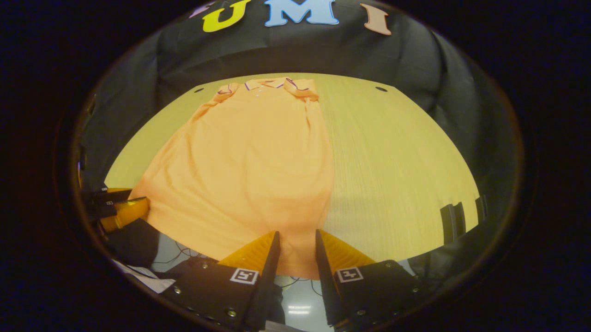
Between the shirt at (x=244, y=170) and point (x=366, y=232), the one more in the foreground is point (x=366, y=232).
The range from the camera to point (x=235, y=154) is 21cm.
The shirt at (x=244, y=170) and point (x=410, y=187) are 25cm apart.
